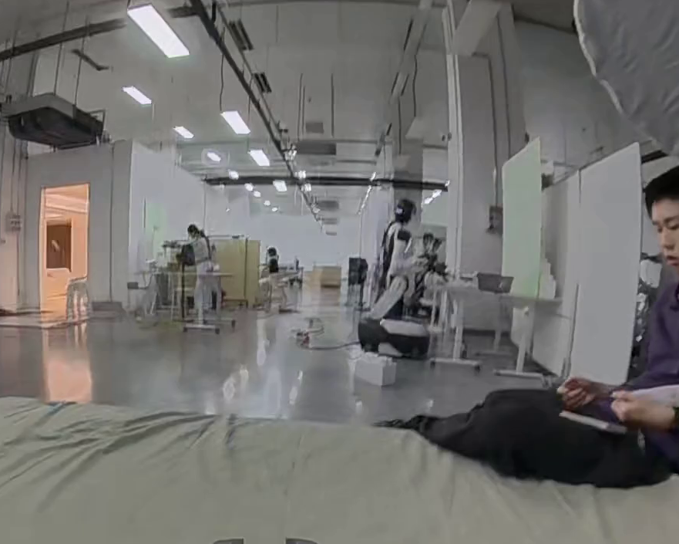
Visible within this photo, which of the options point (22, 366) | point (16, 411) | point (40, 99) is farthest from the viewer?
point (40, 99)

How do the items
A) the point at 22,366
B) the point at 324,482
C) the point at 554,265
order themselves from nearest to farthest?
the point at 324,482 < the point at 22,366 < the point at 554,265

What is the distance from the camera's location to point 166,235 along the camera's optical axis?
7.09 meters

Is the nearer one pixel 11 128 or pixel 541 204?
pixel 541 204

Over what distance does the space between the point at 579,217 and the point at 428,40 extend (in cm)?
436.2

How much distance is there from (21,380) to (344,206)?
5668 mm

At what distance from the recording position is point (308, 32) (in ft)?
21.29

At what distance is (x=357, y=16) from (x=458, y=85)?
71.56 inches

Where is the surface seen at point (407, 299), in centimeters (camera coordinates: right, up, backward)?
(70.0, -26.4, -451.6)

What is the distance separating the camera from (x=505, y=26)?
19.712ft

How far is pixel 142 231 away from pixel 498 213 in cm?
545.2

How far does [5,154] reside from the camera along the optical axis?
19.349 feet

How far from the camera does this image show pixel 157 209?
7.08 meters

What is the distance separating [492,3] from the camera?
3.76m

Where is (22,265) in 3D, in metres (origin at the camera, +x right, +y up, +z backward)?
(-5.412, 0.336, -6.286)

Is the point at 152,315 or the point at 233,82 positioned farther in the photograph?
the point at 233,82

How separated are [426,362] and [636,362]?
2026mm

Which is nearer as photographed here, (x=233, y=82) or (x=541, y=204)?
(x=541, y=204)

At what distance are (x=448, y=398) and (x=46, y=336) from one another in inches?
183.19

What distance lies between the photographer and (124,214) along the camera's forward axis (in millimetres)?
6550

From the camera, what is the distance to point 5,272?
5.89m

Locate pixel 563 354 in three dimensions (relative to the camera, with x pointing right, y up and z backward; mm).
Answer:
(1984, -635, -3534)

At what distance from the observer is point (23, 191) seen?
6.36m
